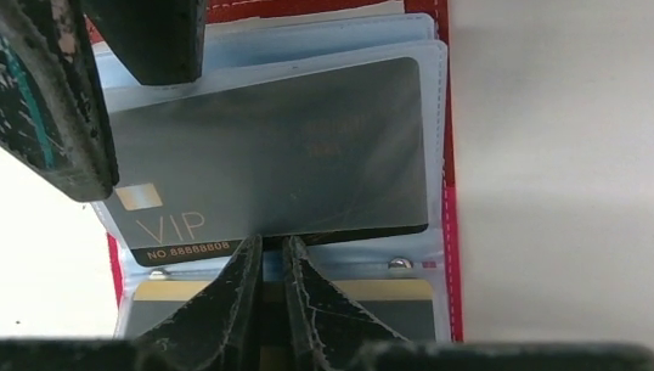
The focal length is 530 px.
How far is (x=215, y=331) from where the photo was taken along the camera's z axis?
0.081 m

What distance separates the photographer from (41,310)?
0.164 metres

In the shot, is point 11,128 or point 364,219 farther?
point 364,219

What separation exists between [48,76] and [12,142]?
0.028m

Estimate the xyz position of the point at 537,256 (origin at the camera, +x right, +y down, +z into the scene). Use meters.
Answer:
(0.057, 0.019, 0.150)

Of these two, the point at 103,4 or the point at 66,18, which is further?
the point at 103,4

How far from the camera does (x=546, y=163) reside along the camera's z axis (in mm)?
146

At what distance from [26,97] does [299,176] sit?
75 mm

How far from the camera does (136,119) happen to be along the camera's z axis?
0.426ft

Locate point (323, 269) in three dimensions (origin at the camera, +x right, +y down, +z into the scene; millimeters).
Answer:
(-1, 24, 150)

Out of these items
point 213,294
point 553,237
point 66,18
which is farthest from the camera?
point 553,237

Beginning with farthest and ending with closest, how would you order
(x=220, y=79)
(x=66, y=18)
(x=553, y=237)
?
(x=553, y=237)
(x=220, y=79)
(x=66, y=18)

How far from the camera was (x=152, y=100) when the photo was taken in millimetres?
128

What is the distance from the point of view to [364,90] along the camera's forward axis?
5.11 inches

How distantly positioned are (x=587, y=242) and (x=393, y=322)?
0.058 m

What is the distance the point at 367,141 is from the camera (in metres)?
0.136

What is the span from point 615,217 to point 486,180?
35 millimetres

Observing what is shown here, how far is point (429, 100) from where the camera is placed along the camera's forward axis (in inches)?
5.16

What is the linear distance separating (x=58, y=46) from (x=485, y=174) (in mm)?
114

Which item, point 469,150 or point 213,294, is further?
point 469,150

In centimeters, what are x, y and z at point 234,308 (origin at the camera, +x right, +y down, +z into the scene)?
(-1.7, 2.2, 9.3)

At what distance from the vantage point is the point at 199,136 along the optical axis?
0.133m

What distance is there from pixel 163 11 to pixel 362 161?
0.203 ft
